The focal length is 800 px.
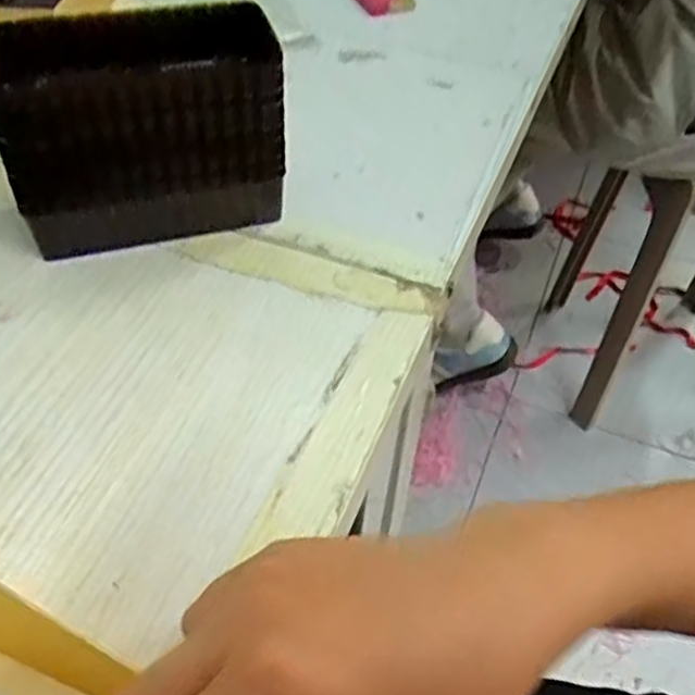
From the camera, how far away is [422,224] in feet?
1.256

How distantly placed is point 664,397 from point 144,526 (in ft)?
3.700

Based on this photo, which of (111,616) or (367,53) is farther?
(367,53)

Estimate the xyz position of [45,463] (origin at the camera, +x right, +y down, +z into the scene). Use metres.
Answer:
(-0.108, 0.042, 0.286)

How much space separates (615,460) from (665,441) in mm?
86

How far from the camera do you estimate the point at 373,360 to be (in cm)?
32.2

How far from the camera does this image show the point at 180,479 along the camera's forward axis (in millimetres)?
285

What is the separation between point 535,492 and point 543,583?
3.270ft

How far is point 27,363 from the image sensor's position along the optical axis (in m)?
0.314

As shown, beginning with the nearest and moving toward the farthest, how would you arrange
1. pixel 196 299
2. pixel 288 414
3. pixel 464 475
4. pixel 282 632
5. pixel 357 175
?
pixel 282 632 → pixel 288 414 → pixel 196 299 → pixel 357 175 → pixel 464 475

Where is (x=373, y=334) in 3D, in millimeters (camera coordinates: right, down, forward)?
(11, -5, 332)

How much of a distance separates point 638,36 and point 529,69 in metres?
0.449

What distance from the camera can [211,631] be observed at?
195 mm

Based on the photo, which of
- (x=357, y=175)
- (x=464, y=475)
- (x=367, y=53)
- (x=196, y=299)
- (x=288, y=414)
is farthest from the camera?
(x=464, y=475)

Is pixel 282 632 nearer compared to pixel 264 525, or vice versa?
pixel 282 632

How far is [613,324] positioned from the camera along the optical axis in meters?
1.172

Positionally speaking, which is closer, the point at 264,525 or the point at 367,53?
the point at 264,525

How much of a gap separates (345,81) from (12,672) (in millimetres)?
353

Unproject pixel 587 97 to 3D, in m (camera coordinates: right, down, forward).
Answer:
(0.263, -0.273, 0.870)

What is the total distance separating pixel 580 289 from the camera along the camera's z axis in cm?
148.2

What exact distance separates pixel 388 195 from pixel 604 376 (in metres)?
0.913

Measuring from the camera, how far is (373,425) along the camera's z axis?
11.90 inches

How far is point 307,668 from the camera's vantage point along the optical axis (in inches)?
7.00
